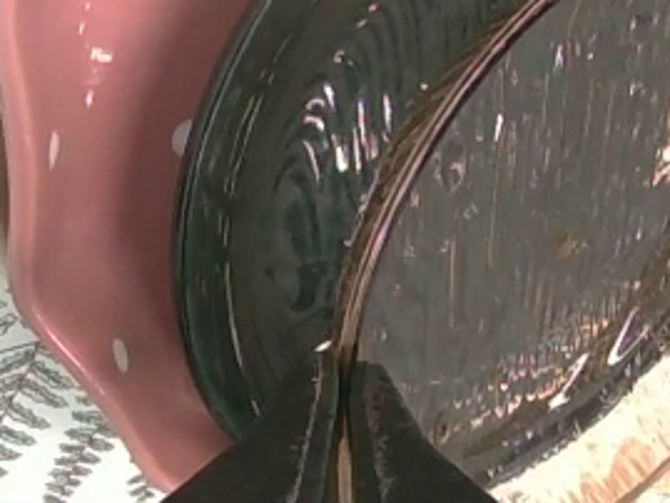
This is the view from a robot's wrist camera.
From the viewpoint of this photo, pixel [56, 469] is 21.4 centimetres away.
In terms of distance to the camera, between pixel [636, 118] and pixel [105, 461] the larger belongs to pixel [105, 461].
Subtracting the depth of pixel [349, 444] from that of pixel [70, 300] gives 5.5 centimetres.
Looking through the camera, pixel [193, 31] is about 16.5 centimetres away.
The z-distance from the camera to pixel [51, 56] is 14.7 centimetres.
